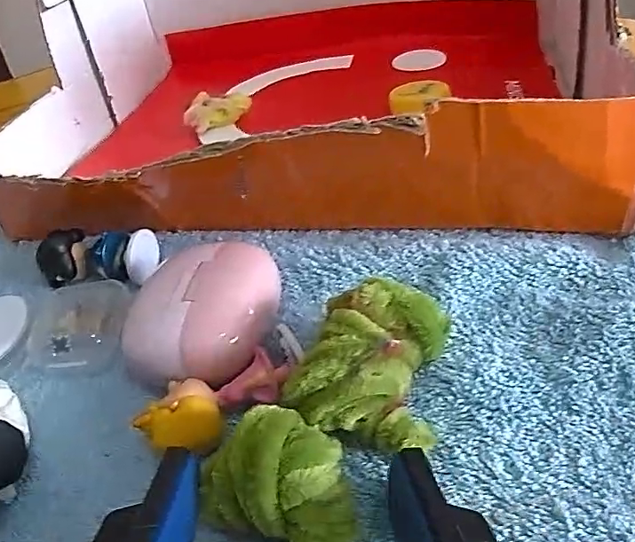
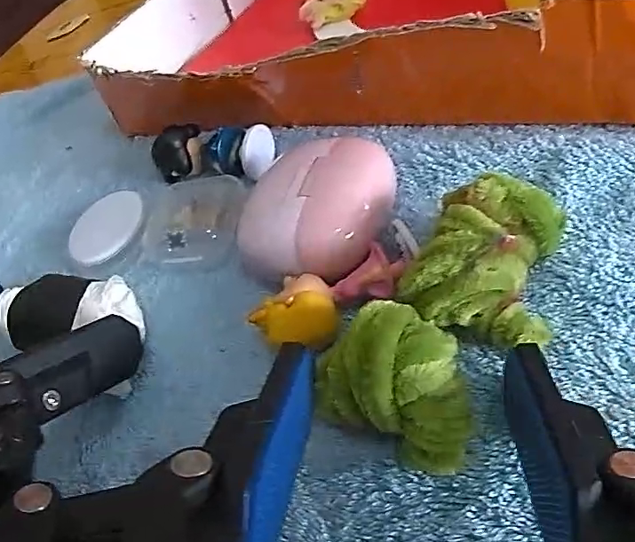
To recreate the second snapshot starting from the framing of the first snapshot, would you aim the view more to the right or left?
left

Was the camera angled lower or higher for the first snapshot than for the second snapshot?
higher

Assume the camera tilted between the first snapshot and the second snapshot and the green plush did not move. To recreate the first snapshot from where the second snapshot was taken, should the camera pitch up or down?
up

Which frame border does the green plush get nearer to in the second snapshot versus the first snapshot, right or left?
right

